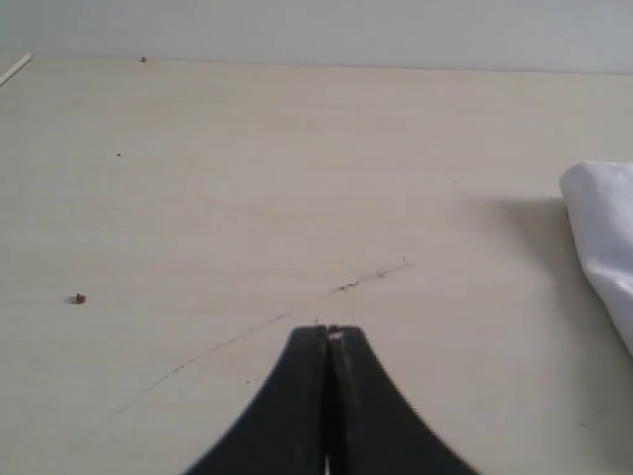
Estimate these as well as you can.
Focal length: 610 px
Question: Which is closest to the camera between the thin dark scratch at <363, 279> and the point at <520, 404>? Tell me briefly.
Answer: The point at <520, 404> is closer.

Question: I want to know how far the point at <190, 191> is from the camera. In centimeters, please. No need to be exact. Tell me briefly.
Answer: Its depth is about 47cm.

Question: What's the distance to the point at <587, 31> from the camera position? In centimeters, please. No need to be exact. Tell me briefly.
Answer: It's about 63cm away.

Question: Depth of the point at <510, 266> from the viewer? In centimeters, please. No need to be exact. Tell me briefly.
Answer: Looks like 40cm.

